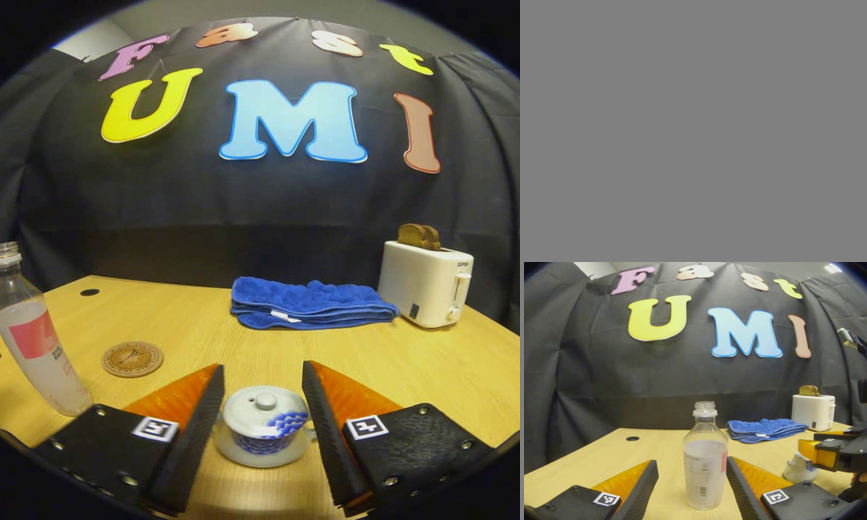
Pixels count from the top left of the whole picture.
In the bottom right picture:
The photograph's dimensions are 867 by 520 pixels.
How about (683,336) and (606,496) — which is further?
(683,336)

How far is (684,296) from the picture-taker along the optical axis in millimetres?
658

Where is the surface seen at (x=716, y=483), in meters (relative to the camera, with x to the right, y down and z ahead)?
(0.032, 0.145, 0.167)

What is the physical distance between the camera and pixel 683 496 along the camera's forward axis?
21.8cm

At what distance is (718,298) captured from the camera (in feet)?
2.194

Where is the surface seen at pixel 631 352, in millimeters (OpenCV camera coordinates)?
(-306, -214, 642)

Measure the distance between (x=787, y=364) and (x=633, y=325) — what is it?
0.849 metres

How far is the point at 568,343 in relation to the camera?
0.612 metres

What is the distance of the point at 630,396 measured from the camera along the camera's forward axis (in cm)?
64.5

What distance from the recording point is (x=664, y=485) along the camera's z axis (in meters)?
0.251

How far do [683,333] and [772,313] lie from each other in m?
0.579

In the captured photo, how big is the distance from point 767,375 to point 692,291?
661 mm

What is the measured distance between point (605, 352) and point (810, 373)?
46.42 inches

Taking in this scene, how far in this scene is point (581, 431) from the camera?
0.619 m

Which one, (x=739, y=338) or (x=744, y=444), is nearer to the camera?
(x=744, y=444)

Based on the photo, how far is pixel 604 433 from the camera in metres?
0.635
